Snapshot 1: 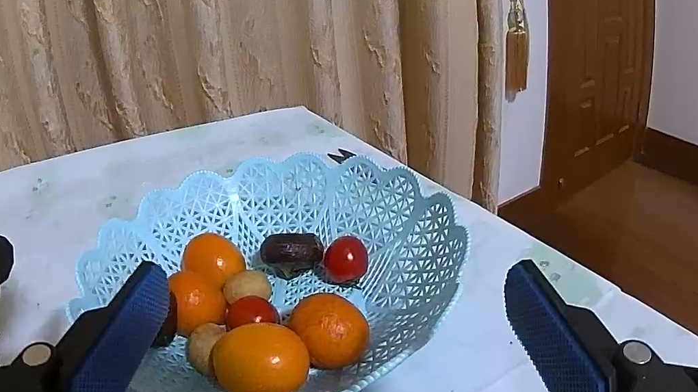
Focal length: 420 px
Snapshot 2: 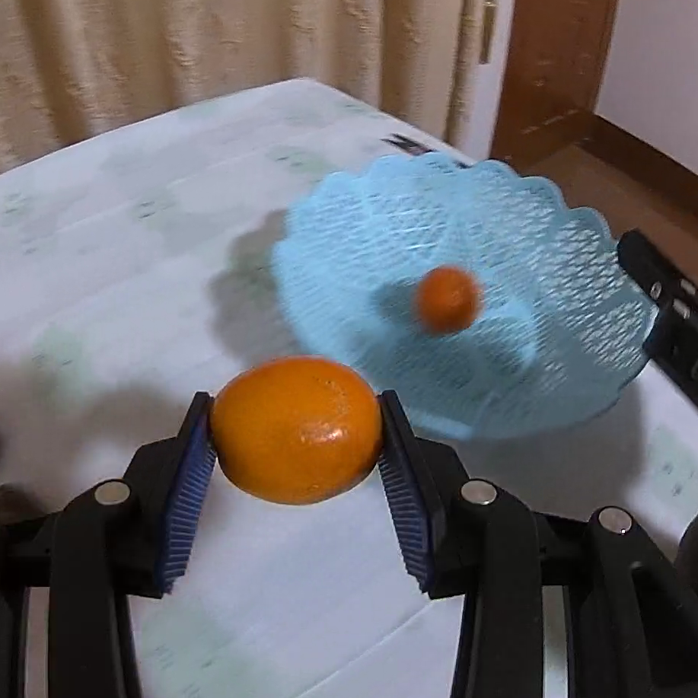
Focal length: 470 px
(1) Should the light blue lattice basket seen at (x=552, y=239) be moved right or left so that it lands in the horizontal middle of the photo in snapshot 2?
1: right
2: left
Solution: 2
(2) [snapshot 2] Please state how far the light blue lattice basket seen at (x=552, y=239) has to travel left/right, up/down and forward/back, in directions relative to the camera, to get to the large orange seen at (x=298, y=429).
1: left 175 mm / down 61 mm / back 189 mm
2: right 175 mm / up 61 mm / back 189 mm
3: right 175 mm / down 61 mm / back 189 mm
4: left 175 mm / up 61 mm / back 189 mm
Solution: 1
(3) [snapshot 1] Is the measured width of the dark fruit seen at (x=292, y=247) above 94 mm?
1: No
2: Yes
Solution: 1
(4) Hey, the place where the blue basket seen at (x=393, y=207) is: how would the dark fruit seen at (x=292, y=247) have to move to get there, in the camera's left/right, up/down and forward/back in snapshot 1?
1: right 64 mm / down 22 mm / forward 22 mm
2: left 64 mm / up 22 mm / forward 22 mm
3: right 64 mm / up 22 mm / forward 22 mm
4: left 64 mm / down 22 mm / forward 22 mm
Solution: 3
